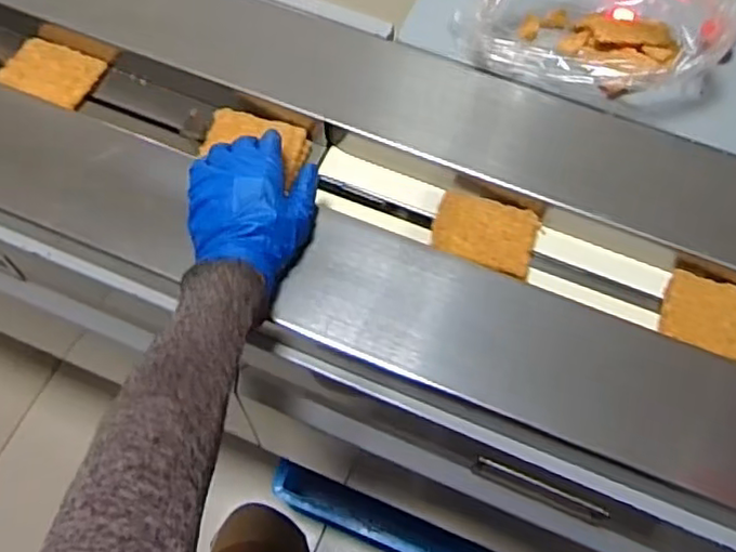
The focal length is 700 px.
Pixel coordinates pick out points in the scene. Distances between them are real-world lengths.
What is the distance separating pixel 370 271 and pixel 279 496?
2.172ft

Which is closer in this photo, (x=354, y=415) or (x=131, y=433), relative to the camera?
(x=131, y=433)

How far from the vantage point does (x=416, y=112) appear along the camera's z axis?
0.75 m

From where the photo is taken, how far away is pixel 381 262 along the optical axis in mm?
604

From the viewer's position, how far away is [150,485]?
377 millimetres

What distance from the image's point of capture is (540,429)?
55.4 cm

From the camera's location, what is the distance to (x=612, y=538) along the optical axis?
26.45 inches

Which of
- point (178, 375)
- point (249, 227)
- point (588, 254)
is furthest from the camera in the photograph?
point (588, 254)

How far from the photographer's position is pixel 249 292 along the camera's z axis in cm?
52.6

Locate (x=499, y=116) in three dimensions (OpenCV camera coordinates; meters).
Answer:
(0.132, -0.160, 0.704)

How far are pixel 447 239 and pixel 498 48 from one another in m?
0.22

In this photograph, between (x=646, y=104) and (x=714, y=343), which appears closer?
(x=714, y=343)

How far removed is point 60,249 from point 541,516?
522 mm

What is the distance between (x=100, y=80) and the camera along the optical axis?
2.410 feet

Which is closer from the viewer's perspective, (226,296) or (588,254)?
(226,296)

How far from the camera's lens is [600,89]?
734mm

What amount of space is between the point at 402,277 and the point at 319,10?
35.8 centimetres

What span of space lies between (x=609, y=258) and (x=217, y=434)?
39.6 centimetres

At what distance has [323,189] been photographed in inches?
27.01

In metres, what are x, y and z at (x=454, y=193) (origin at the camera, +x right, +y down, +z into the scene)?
(0.080, -0.077, 0.654)

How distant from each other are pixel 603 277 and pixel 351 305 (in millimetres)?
241

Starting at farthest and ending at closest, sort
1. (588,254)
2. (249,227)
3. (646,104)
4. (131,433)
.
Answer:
(646,104), (588,254), (249,227), (131,433)

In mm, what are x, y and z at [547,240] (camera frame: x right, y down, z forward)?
(169, -33, 661)
